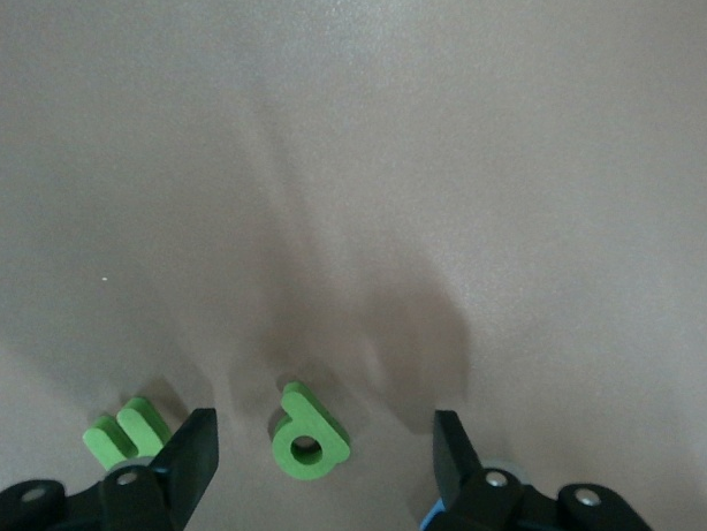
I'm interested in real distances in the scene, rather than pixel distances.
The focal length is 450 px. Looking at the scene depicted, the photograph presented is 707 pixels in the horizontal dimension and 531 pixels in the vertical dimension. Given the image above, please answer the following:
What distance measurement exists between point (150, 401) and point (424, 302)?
10.2 cm

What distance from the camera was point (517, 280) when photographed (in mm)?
150

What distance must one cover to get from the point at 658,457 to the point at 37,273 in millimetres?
229

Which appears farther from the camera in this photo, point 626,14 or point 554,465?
point 554,465

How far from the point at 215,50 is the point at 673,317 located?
0.174 m

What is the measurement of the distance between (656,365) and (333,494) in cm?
12.6

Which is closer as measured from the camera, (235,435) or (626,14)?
(626,14)

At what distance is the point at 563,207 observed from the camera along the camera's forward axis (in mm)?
145

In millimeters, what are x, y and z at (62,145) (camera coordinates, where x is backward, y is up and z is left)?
(-137, 37, 90)

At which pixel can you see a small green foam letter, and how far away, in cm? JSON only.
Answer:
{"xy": [308, 437], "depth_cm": 16.0}

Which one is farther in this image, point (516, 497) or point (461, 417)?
point (461, 417)

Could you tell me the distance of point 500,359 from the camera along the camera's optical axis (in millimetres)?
155

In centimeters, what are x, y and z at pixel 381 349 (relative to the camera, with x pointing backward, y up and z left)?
(-15.3, -2.9, -1.0)

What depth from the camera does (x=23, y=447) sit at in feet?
0.514

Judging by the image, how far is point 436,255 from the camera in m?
0.147

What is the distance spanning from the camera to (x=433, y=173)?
14.2 cm

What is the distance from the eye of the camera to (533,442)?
16.2cm

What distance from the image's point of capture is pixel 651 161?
0.143 metres
